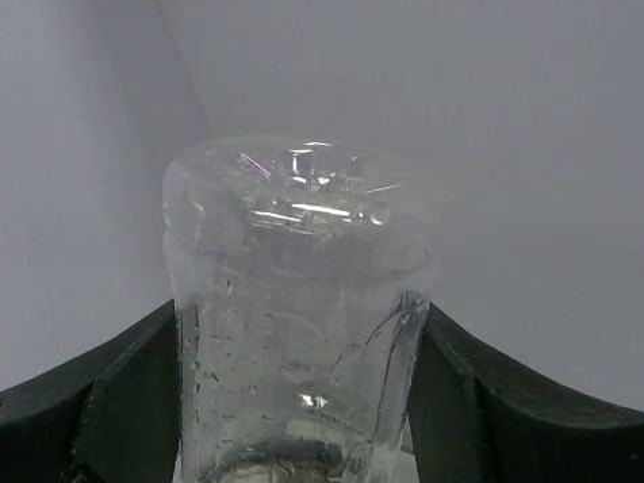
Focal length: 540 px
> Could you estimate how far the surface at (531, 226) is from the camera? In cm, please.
about 46.5 cm
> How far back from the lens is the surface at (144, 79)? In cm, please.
about 55.5 cm
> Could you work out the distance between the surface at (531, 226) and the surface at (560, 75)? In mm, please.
about 132 mm
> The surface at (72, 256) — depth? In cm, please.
about 51.8 cm
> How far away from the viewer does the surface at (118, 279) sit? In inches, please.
about 21.8 in
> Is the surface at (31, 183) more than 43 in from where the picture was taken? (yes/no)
no
